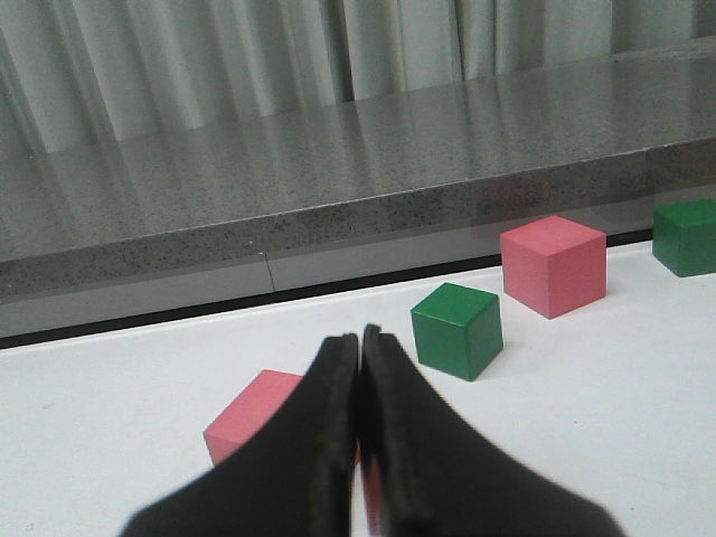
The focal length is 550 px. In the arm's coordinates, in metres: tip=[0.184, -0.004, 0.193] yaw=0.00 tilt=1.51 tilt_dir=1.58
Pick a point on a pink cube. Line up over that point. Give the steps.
Pink cube: at (553, 256)
Spot straight below the gripper: below the image
Error right in the image ≈ 0.144 m
Error up in the image ≈ 0.300 m
Image right, in the arm's axes = (cos(yaw), sin(yaw)) = (cos(0.00), sin(0.00)) = (1.000, 0.000)
Image up, in the arm's axes = (-sin(yaw), cos(yaw)) = (0.000, 1.000)
Move = error right × image right + error up × image up = 0.144 × (1.000, 0.000) + 0.300 × (0.000, 1.000) = (0.144, 0.300) m
New position = tip + move = (0.184, -0.004) + (0.144, 0.300) = (0.328, 0.296) m
Length of the move = √(0.144² + 0.300²) = 0.333 m
Already lined up (within 0.02 m)? 0.333 ≥ 0.02, so no
